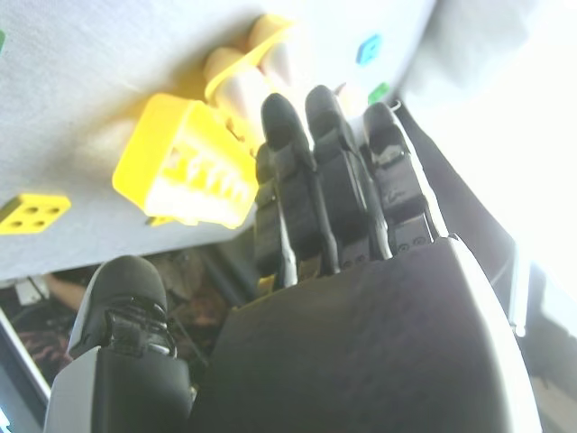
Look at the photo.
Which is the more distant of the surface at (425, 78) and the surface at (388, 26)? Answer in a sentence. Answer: Comparing the surface at (425, 78) with the surface at (388, 26), the object at greater depth is the surface at (425, 78).
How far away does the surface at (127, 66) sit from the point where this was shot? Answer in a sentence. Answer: Seen from the camera, the surface at (127, 66) lies at a depth of 18.7 centimeters.
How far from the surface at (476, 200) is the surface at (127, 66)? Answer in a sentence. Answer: The 3D distance between the surface at (127, 66) and the surface at (476, 200) comes to 59.9 centimeters.
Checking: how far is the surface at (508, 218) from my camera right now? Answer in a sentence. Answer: The surface at (508, 218) sits 54.9 centimeters from the camera.
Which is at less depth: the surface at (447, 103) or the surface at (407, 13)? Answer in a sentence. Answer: Of the two, the surface at (447, 103) and the surface at (407, 13), the one nearest the camera is the surface at (407, 13).
